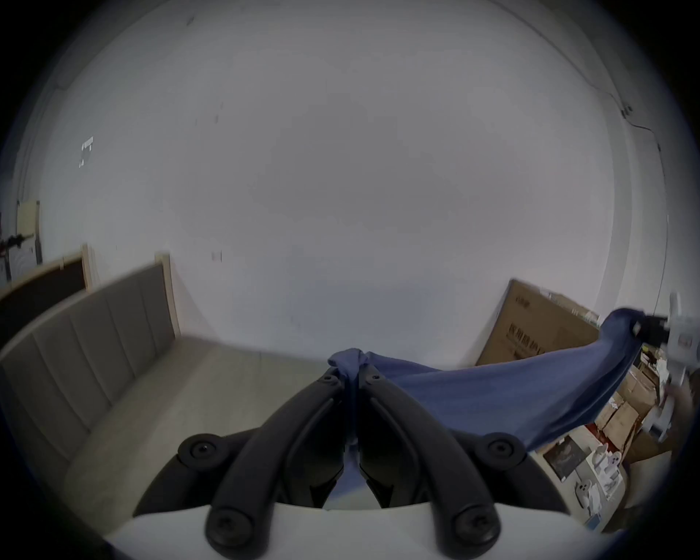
distant one of the point at (357, 150), the point at (480, 237)	The point at (480, 237)
nearer item, the point at (204, 314) vs the point at (376, 194)	The point at (376, 194)
the point at (357, 150) → the point at (386, 419) length	73.1 cm
the point at (305, 318) z-depth	79.0 cm
the point at (454, 206) range from camera	68.2 cm
